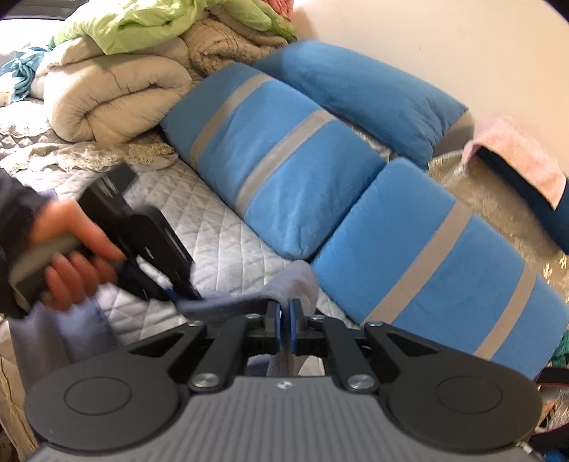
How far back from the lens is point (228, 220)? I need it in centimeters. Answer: Around 59.7 centimeters.
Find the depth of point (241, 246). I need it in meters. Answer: Around 0.539 meters.
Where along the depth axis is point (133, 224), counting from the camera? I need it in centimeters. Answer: Around 20.6 centimeters.
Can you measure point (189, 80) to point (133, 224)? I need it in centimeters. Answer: Around 66.2 centimeters.
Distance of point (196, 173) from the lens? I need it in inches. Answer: Around 27.4 inches.
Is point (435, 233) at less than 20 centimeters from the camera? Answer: No.
